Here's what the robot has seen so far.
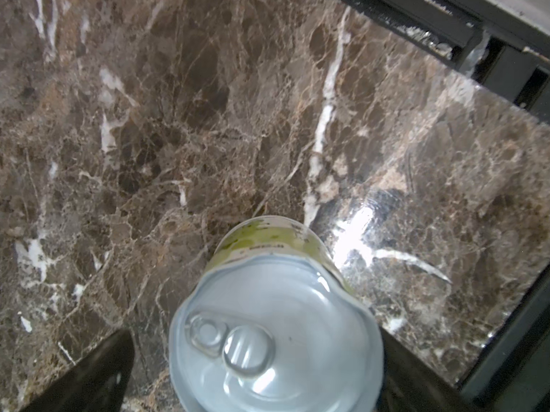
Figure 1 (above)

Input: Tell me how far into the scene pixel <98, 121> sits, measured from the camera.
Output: 132 mm from the camera.
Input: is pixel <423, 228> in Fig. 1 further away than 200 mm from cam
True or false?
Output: false
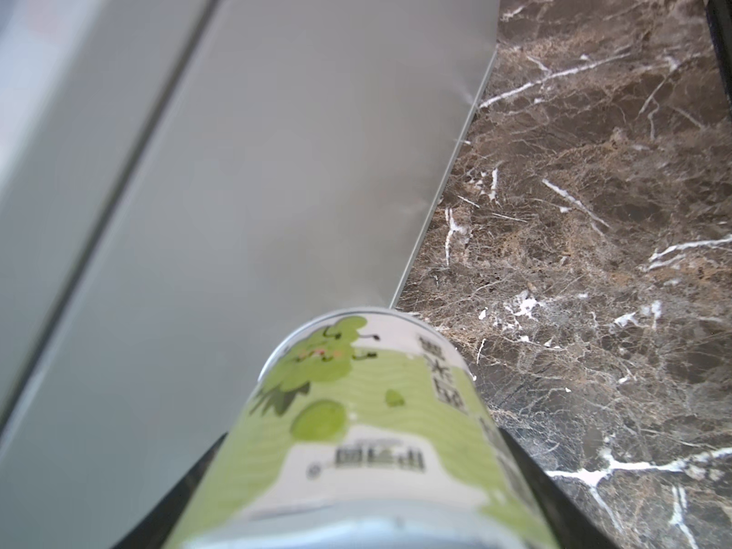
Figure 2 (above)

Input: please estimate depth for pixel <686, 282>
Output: Pixel <686, 282> sits about 306 mm away.
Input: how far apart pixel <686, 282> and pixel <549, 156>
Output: Roughly 183 mm in a straight line.
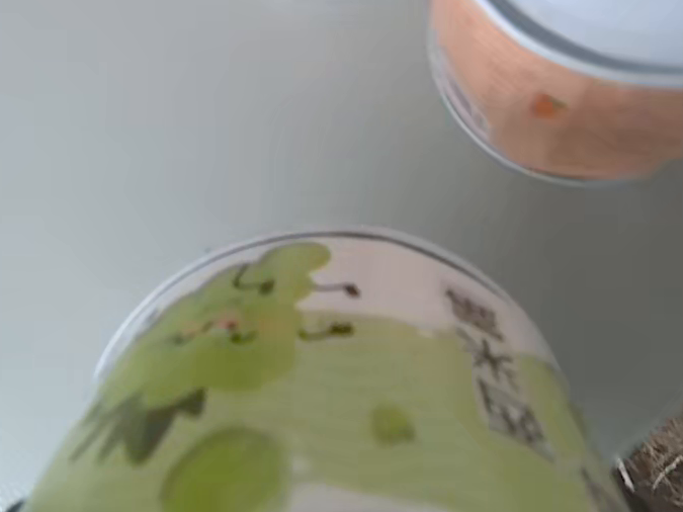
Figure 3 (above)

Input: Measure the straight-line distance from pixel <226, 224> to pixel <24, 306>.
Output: Roughly 57 mm in a straight line.
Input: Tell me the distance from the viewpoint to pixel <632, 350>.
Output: Somewhere near 160 mm.
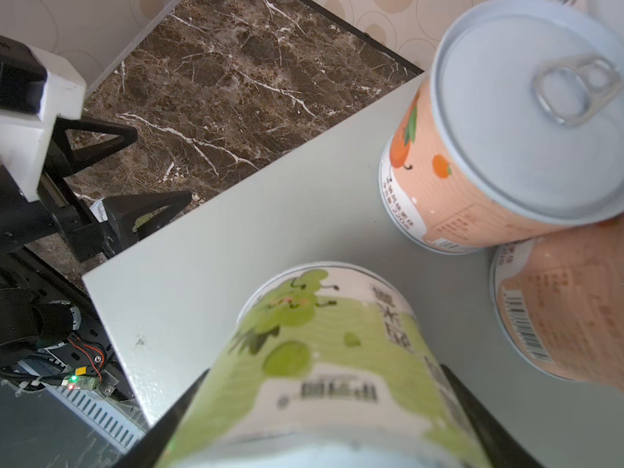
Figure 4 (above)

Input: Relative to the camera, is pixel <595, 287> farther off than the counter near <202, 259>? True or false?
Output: false
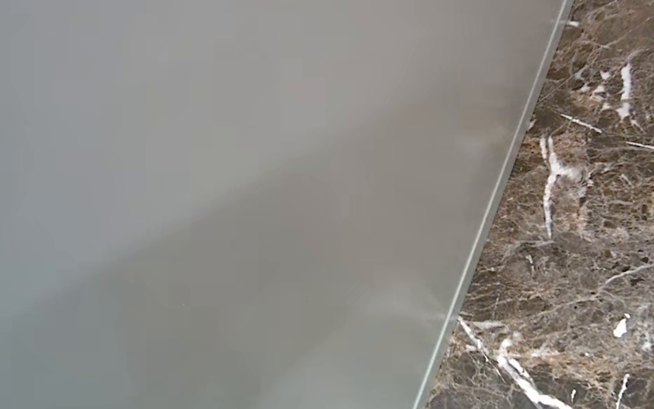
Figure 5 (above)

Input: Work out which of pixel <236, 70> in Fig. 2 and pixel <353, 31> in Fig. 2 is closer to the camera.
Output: Should be pixel <236, 70> in Fig. 2.
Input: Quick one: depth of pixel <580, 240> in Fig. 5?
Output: That's 308 mm.
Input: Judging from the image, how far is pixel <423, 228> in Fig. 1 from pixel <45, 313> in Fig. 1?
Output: I get 243 mm.
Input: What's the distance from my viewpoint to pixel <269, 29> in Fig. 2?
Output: Roughly 103 mm from the viewpoint.
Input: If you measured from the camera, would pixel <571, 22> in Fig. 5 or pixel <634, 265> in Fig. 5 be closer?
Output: It looks like pixel <634, 265> in Fig. 5 is nearer.
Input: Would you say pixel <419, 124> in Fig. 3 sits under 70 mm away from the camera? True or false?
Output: false
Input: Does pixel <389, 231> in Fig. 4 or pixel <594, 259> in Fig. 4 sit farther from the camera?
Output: My answer is pixel <389, 231> in Fig. 4.
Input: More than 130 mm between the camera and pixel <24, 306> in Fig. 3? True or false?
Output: true
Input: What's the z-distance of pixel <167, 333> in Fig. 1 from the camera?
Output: Around 150 mm.
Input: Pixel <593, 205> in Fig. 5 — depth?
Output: It's about 309 mm away.
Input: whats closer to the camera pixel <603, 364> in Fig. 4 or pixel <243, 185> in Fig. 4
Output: Pixel <603, 364> in Fig. 4.
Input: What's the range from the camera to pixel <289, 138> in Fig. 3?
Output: That's 177 mm.
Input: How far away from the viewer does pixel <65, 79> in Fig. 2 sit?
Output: It's roughly 65 mm from the lens.
